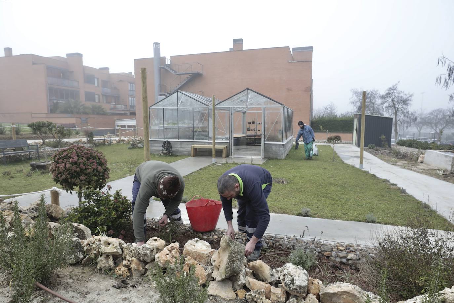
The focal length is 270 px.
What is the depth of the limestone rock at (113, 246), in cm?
294.1
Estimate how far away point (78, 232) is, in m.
3.314
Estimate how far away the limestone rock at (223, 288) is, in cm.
248.8
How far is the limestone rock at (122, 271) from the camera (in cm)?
280.8
